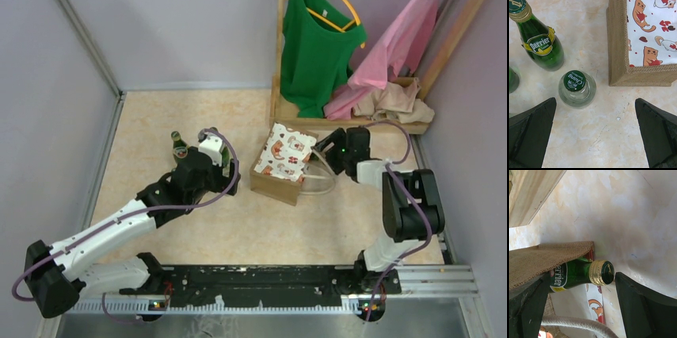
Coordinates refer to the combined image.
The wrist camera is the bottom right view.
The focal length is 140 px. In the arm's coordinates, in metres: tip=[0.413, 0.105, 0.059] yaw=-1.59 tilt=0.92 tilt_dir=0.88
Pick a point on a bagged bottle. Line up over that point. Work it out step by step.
Bagged bottle: pixel (576, 275)
Spot straight below the gripper: (587, 271)
Offset right in the image ≈ -0.015 m
Offset up in the image ≈ -0.008 m
Image right, in the arm's axes = (cos(yaw), sin(yaw)) = (cos(-1.59), sin(-1.59)) = (-0.019, -1.000)
Image up, in the arm's axes = (-sin(yaw), cos(yaw)) = (1.000, -0.019)
Move = offset right * image right + offset up * image up = -0.015 * (-0.019, -1.000) + (-0.008) * (1.000, -0.019) = (-0.008, 0.015) m
Target = tip + move = (0.413, 0.105) + (-0.008, 0.015) = (0.405, 0.120) m
Length of the move = sqrt((-0.008)^2 + 0.015^2) = 0.017 m
Lined up before moving (within 0.02 m)? 0.017 < 0.02, so yes
